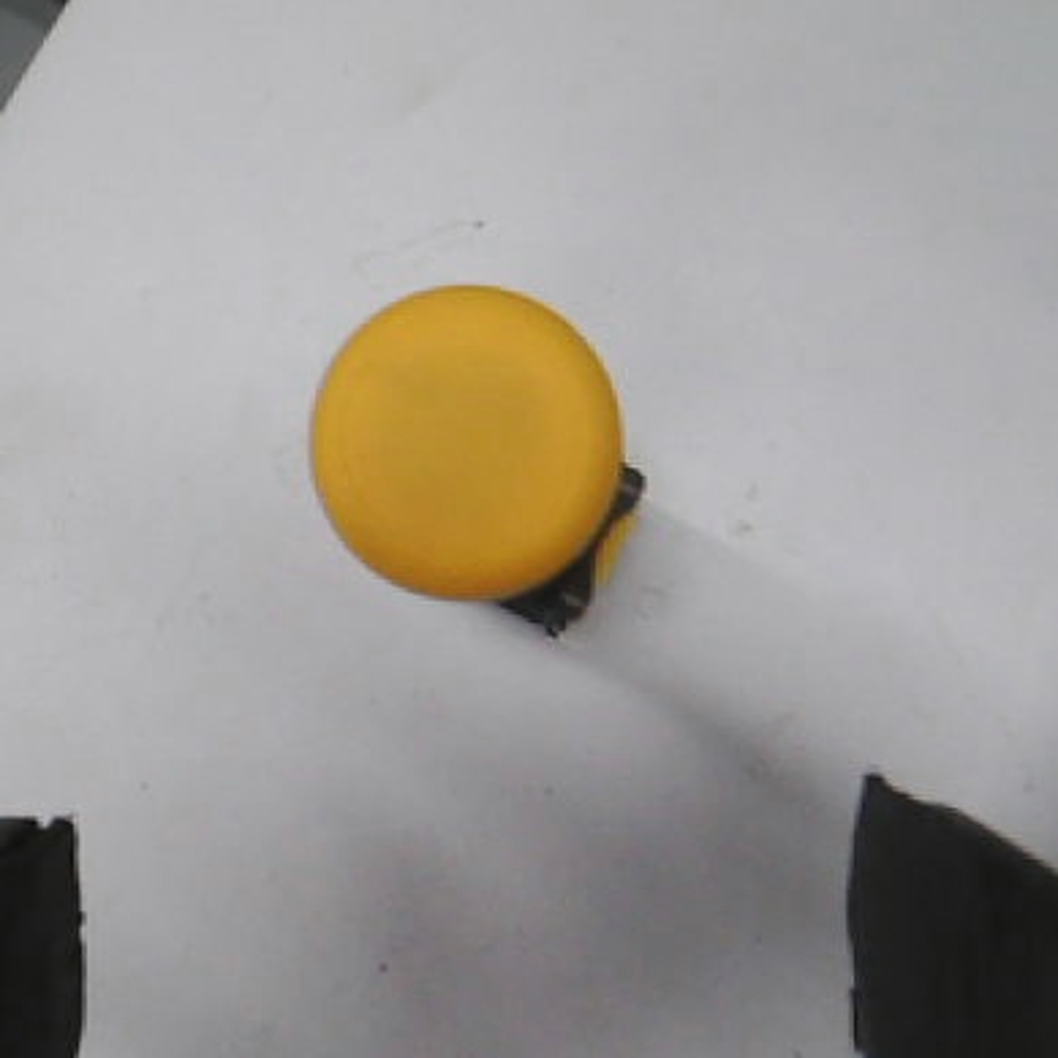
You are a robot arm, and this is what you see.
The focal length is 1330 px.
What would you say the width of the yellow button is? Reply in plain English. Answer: That'd be about 3.8 cm.
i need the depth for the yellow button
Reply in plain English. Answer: Looks like 16.1 cm.
